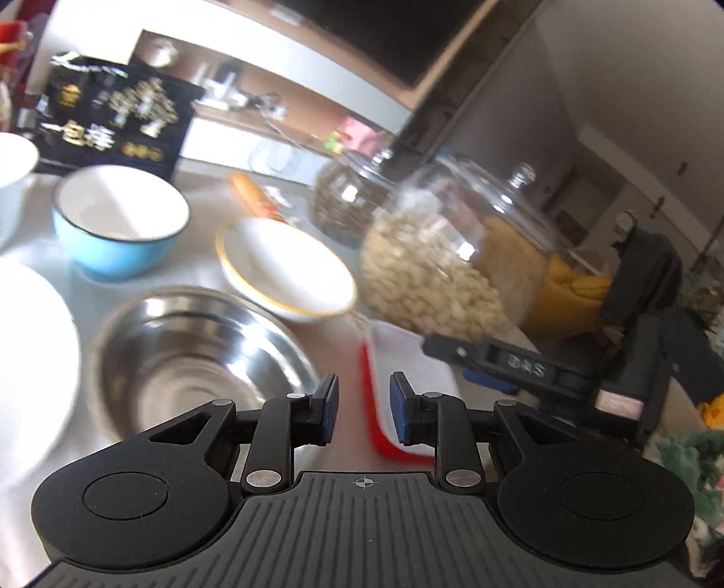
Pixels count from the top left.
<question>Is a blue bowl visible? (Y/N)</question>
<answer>Y.</answer>
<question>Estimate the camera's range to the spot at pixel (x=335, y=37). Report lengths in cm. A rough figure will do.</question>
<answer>145</answer>
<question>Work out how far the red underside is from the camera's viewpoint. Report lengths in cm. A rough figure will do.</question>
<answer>42</answer>
